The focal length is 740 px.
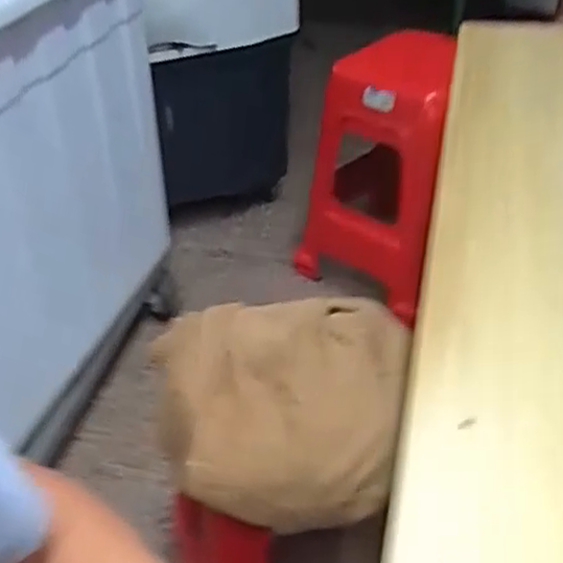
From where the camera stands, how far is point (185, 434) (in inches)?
35.77

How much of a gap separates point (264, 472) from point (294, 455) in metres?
0.044

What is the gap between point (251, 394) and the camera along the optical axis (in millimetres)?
913

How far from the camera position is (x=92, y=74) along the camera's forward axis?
1.154m

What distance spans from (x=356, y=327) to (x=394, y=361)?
63 mm

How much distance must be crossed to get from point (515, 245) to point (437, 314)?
0.110 metres

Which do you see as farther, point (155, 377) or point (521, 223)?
point (155, 377)

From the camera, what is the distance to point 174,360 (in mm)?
960

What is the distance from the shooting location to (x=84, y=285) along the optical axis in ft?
4.300

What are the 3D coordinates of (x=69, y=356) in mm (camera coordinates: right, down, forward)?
(-383, 136, 1317)

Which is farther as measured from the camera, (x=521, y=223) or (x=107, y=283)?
(x=107, y=283)

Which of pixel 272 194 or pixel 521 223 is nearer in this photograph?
pixel 521 223

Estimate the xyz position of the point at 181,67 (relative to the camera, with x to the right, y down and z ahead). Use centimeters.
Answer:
(-22.9, -48.2, 170.7)

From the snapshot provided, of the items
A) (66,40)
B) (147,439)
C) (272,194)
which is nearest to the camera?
(66,40)

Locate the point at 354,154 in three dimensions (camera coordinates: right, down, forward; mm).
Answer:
(165, -287, 1725)

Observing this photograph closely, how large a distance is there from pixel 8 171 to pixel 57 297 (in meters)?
0.235

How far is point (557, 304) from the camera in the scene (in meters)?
0.774

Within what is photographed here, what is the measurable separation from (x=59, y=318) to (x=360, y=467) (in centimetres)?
69.2

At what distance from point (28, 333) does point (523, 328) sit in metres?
0.859

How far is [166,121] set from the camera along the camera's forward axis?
1.584 m

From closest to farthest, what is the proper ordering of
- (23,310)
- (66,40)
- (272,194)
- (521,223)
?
(521,223) → (66,40) → (23,310) → (272,194)

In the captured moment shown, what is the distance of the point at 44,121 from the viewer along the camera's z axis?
1.147m

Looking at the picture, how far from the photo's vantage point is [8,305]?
1255mm
